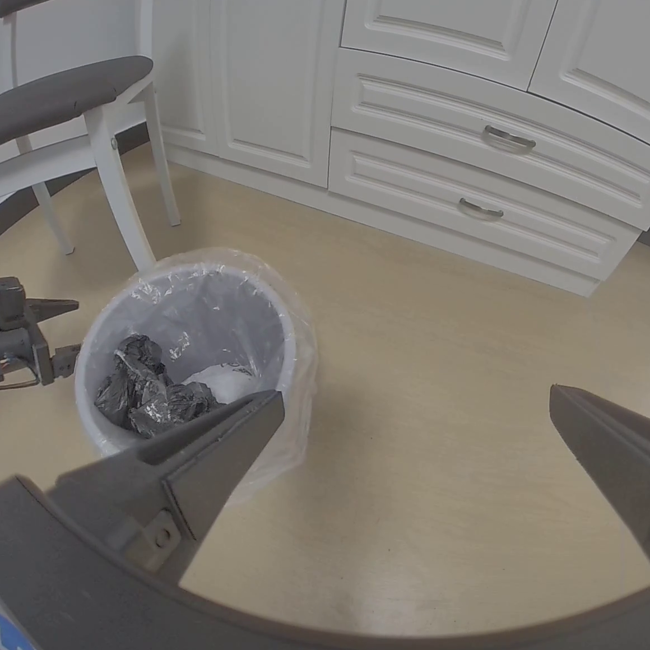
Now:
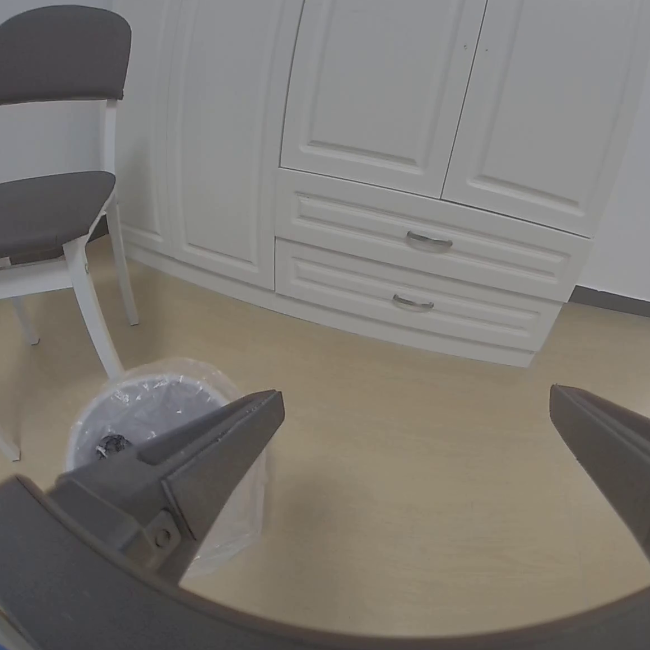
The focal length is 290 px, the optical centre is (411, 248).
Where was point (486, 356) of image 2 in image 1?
[548, 278]
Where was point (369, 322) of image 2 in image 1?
[428, 228]
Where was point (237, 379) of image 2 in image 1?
[285, 274]
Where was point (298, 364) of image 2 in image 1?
[351, 267]
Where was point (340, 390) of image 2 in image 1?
[395, 297]
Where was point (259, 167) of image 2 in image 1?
[316, 49]
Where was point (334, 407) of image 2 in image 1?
[388, 314]
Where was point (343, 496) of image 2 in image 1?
[394, 411]
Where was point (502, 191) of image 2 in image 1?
[597, 92]
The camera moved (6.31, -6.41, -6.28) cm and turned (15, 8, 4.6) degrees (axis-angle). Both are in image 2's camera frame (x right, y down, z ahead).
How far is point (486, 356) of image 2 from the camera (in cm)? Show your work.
Match in image 1: (548, 278)
Lens distortion: too large to triangulate
Depth ≈ 82.5 cm
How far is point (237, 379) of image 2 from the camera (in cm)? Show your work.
Match in image 1: (285, 274)
Lens distortion: too large to triangulate
Depth ≈ 59.0 cm
